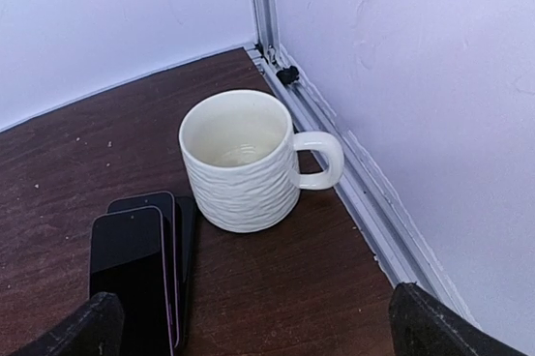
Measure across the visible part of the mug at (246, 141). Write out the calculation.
Physical span ≈ 12.0 cm
Edges: (215, 95), (291, 209)
Span in the image = √((291 − 215)² + (209 − 95)²) = 137 px
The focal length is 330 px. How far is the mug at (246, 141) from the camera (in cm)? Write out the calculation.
Depth = focal length × physical span ÷ span in the image = 330 × 12.0 ÷ 137 = 28.9 cm
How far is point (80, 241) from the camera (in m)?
0.29
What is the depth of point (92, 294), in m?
0.23
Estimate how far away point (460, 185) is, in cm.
20.3
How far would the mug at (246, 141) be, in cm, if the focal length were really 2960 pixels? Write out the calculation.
Depth = focal length × physical span ÷ span in the image = 2960 × 12.0 ÷ 137 = 259.3 cm
